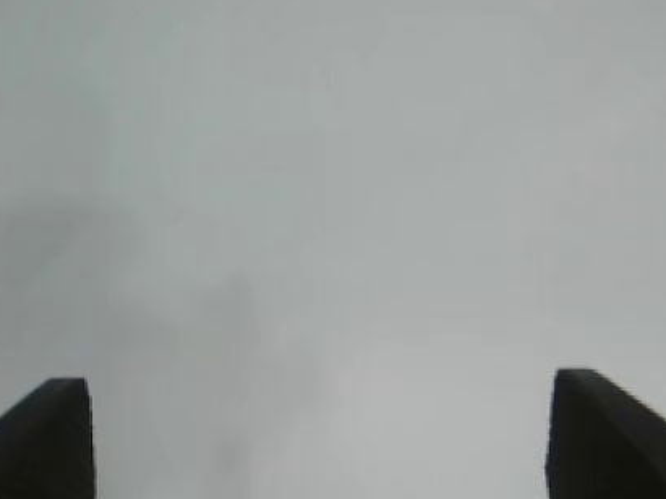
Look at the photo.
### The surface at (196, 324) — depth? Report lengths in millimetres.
388 millimetres from the camera.

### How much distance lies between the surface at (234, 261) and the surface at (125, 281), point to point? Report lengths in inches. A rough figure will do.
~2 inches

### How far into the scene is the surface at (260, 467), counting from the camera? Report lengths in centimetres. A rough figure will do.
It's about 35 centimetres away.

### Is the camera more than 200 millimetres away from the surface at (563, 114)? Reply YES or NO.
YES

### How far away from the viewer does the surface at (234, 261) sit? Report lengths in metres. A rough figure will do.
Its depth is about 0.41 metres.

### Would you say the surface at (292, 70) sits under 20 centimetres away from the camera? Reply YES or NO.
NO

